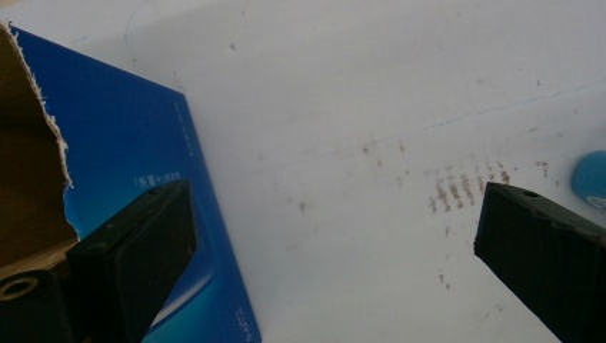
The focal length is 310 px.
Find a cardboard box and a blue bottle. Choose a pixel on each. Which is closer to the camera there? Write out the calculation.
Cardboard box: pixel (99, 139), depth ≈ 15.4 cm
Blue bottle: pixel (589, 173), depth ≈ 25.0 cm
Depths: 15.4 < 25.0
Closer: cardboard box
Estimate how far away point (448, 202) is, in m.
0.276
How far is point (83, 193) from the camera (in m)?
0.135
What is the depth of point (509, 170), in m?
0.270
